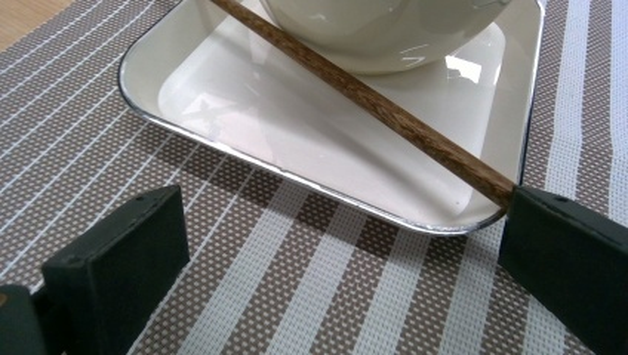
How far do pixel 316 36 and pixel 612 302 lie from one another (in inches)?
4.24

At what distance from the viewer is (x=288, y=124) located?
13.2cm

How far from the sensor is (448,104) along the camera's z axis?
13.8 cm

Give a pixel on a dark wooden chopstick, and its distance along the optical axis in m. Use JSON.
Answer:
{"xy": [371, 104], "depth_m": 0.099}

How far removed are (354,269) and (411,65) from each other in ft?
0.263

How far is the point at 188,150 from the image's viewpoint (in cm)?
12.7

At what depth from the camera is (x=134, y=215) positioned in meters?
0.068

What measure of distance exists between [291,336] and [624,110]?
0.170 meters

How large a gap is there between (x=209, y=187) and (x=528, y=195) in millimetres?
99

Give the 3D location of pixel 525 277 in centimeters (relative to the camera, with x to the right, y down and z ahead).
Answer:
(5.3, 2.5, 8.0)

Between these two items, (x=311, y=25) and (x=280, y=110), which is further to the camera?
(x=280, y=110)

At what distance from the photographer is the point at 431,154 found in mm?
93

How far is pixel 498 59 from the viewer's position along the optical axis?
5.99 inches

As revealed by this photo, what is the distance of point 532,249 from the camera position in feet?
0.251

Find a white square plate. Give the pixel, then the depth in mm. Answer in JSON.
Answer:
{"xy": [222, 111], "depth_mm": 134}

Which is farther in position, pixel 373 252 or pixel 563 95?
pixel 563 95

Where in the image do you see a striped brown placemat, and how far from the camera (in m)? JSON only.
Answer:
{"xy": [296, 295], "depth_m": 0.101}

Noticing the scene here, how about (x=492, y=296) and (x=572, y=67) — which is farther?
(x=572, y=67)

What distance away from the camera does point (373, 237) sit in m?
0.111

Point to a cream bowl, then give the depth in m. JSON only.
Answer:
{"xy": [371, 28], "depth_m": 0.103}

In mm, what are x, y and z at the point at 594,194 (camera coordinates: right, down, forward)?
(106, 7, 121)
